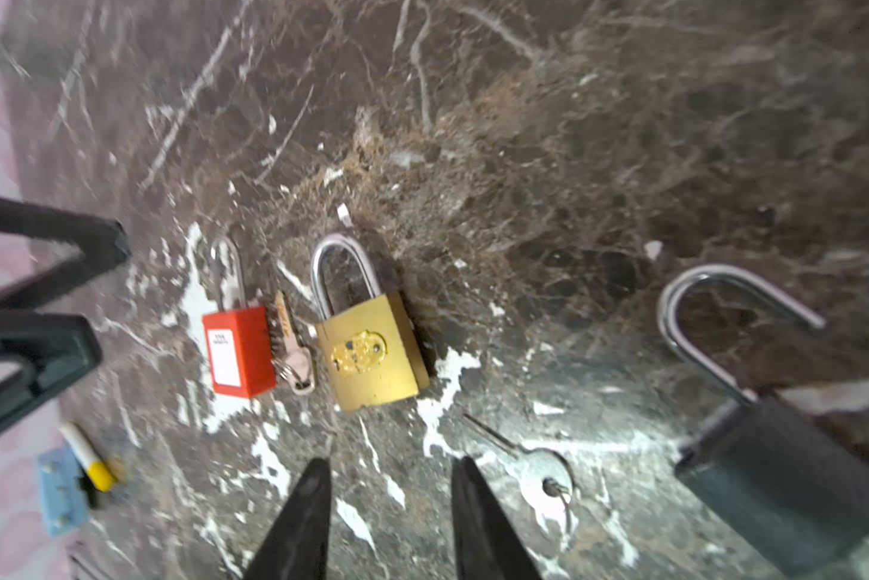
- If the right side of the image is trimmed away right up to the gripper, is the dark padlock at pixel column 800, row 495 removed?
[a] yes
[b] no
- a
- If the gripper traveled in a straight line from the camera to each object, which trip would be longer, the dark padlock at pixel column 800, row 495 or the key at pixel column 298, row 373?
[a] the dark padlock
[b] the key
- b
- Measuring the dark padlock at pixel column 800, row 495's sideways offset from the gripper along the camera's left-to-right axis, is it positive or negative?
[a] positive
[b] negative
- a
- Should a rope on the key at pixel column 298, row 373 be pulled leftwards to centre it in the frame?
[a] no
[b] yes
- a
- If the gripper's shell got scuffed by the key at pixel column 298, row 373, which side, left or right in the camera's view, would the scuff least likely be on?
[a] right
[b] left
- a
